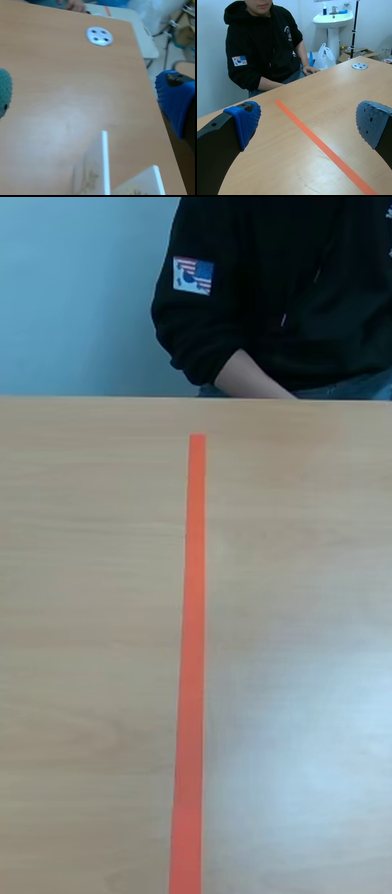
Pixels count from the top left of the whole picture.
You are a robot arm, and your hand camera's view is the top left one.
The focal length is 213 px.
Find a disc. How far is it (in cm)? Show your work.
Position in the image: (98, 36)
Edges: (86, 30), (112, 42)
Apparent size = √((112 - 86)² + (42 - 30)²) = 29 px
Actual size ≈ 7.9 cm
Distance from the camera = focal length × actual size / apparent size = 213 × 7.9 / 29 = 58.0 cm
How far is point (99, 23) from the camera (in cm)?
63.6
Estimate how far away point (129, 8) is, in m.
1.977
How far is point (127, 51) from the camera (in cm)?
59.1
